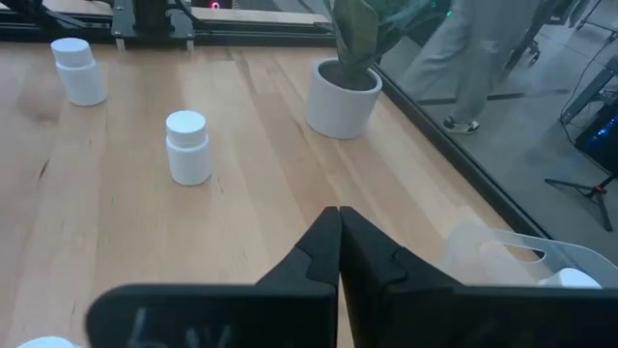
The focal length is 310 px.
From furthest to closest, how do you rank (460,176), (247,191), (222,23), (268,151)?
1. (222,23)
2. (460,176)
3. (268,151)
4. (247,191)

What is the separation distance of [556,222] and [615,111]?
3.864 ft

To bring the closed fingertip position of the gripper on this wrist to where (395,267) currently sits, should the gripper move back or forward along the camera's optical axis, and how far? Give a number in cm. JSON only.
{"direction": "back", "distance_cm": 4.6}

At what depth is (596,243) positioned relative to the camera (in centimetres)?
168.5

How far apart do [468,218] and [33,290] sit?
1.379ft

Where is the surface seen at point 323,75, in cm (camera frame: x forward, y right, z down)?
(42.1, 2.1, -13.1)

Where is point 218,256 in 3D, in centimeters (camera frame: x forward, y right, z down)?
(27.7, -8.0, 7.4)

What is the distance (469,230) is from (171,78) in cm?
43.7

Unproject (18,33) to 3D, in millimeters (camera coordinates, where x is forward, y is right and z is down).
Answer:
(454, -423, -204)

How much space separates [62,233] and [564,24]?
4109 millimetres

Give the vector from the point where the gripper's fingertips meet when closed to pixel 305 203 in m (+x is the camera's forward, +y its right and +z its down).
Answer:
(0.231, -0.014, 0.014)

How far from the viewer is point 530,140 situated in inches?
92.84

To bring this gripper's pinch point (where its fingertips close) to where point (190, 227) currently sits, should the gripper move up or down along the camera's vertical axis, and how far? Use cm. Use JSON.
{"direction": "down", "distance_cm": 3.2}

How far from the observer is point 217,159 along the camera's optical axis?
0.362 m

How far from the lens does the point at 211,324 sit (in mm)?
36

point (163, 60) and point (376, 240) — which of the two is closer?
point (376, 240)

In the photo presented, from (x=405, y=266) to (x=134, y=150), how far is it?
1.176 ft

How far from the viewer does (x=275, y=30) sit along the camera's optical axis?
619mm

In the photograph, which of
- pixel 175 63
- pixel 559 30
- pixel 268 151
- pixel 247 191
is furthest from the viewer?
pixel 559 30

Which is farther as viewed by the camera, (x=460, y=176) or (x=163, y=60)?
(x=163, y=60)

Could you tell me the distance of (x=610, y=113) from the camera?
2.255m

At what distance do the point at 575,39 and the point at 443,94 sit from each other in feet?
4.806

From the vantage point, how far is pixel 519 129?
2462 millimetres

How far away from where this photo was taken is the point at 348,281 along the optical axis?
8.6 cm

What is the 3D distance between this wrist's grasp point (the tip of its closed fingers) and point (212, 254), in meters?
0.201

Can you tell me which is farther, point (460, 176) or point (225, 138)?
point (460, 176)

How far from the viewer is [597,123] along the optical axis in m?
2.333
